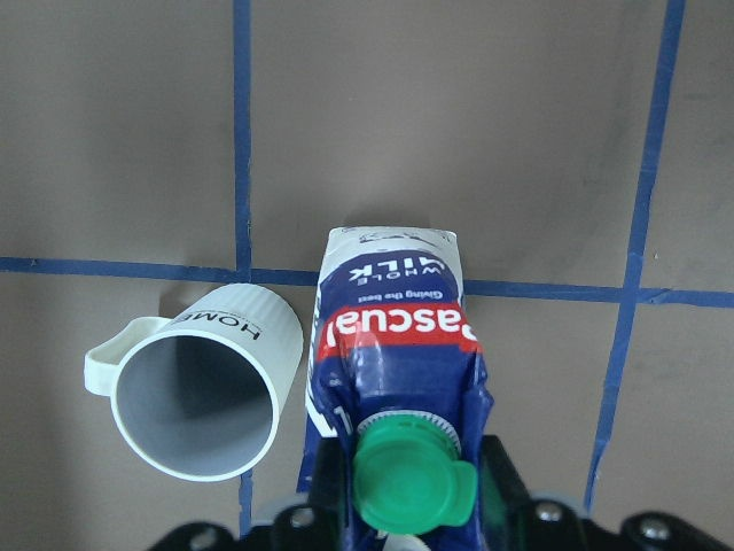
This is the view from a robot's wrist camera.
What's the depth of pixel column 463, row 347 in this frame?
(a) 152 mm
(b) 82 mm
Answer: a
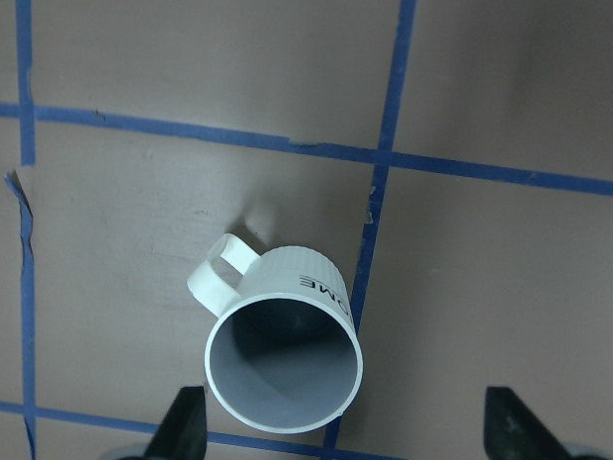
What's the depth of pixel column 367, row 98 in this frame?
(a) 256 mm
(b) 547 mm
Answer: a
